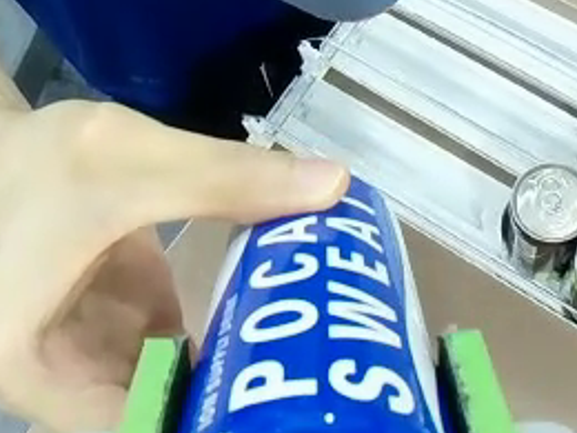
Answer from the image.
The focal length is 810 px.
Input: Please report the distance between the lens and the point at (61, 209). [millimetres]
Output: Approximately 218 mm.
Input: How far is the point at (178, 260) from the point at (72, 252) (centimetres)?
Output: approx 43.2 cm
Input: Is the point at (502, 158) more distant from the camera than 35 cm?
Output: Yes
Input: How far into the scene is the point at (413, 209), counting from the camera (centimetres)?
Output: The depth is 60.9 cm.
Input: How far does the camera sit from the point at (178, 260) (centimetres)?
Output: About 64.9 cm.
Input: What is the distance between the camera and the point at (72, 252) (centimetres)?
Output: It's roughly 21.9 cm from the lens.
